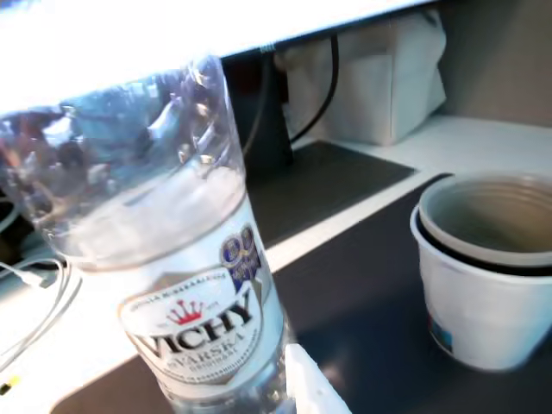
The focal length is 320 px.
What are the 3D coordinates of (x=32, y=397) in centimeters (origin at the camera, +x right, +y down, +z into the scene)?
(-14.6, 10.7, 20.5)

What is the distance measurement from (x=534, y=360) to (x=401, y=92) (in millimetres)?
326

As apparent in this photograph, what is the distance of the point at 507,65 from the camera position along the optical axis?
1.208ft

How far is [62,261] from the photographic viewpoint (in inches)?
13.30

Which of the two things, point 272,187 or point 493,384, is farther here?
point 272,187

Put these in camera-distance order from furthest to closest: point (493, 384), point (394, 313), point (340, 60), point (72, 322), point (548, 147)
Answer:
point (340, 60), point (548, 147), point (72, 322), point (394, 313), point (493, 384)

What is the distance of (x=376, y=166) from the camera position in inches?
14.30

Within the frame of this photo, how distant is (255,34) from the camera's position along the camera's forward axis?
25.9 centimetres

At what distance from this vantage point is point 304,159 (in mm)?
429

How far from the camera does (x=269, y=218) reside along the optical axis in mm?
323

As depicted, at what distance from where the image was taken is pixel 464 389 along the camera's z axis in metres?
0.147

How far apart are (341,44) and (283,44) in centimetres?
16.5

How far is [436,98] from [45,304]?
504 mm

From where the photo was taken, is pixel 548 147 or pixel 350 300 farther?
pixel 548 147

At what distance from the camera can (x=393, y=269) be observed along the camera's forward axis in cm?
21.9

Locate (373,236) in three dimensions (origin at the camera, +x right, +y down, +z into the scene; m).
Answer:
(0.086, 0.008, 0.257)

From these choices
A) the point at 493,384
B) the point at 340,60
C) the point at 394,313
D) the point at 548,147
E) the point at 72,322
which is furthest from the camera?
the point at 340,60

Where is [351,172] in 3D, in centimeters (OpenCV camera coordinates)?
(9.7, -6.2, 36.7)

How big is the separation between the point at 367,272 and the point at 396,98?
0.853 feet

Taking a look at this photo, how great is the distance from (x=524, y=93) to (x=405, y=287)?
1.038 ft

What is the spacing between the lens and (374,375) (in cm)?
16.2

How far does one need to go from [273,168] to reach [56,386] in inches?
11.96

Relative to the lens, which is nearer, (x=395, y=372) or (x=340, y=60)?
(x=395, y=372)
